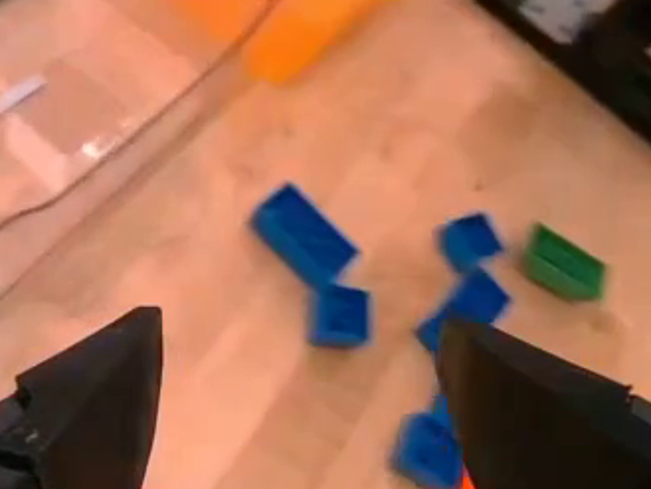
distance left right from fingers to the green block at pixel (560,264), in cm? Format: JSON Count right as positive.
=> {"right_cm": 21.2}
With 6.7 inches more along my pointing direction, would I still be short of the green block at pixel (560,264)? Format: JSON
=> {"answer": true}
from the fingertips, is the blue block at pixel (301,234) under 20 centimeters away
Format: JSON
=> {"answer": false}
